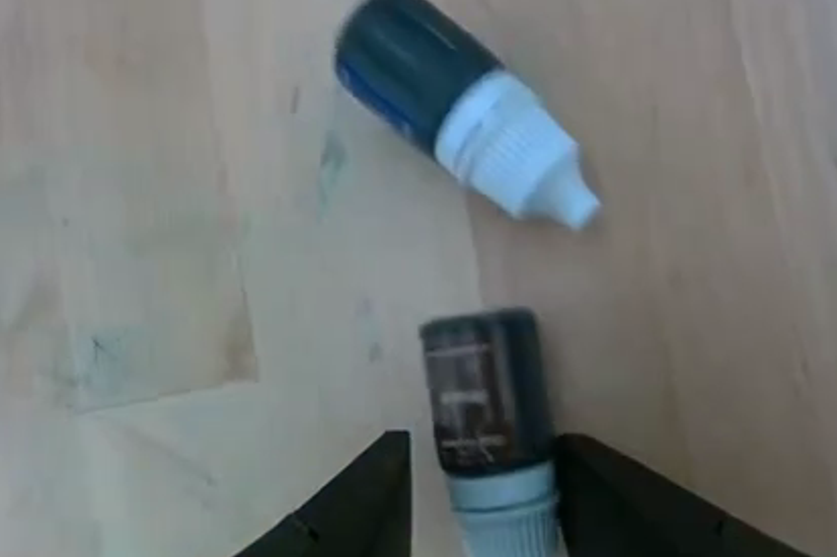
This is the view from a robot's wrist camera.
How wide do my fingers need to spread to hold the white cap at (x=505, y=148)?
1.4 centimeters

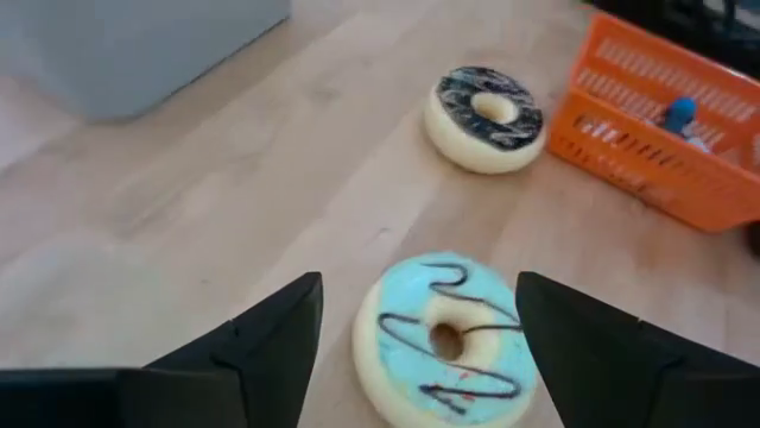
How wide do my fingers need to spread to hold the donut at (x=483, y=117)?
7.9 centimeters

